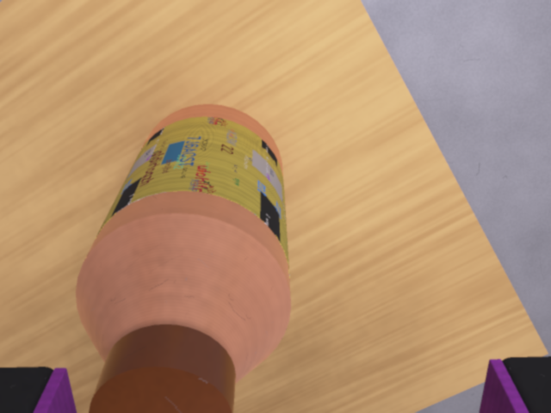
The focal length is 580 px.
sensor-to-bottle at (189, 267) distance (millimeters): 135
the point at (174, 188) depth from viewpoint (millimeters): 154
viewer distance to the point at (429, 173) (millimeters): 234
